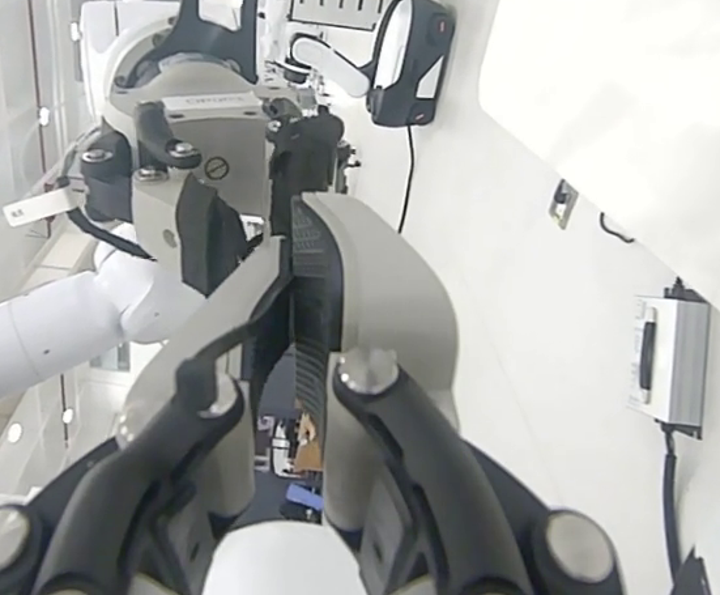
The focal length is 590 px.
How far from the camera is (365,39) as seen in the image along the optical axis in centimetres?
362.2

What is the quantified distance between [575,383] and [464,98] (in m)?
1.567

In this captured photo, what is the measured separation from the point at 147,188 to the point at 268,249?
0.208ft

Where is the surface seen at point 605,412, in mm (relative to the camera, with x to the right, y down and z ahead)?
(590, 267, 1567)

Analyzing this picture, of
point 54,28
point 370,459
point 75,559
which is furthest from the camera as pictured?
point 54,28

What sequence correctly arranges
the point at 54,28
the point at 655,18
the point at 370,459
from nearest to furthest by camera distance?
the point at 370,459 → the point at 655,18 → the point at 54,28

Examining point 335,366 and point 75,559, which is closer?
point 75,559

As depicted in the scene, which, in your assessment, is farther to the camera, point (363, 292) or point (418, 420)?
point (363, 292)

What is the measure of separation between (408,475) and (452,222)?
2754mm

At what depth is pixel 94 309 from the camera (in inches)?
20.23

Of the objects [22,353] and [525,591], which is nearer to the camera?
[525,591]

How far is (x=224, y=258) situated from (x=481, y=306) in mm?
2271

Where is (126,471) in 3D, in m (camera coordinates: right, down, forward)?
(-0.030, 0.022, 0.074)

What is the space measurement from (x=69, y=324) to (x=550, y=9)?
0.520 meters

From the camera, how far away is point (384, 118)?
10.214 feet

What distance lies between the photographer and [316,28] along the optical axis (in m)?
3.617

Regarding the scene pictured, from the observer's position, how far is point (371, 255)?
0.106 m

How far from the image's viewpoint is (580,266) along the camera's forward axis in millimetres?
1706

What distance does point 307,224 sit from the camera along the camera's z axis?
0.119 metres

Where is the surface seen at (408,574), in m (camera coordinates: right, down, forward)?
(0.005, 0.033, 0.077)

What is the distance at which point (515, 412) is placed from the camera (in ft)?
6.678

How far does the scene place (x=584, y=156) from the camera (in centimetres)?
44.8

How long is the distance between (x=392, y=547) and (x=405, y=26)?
312.4cm
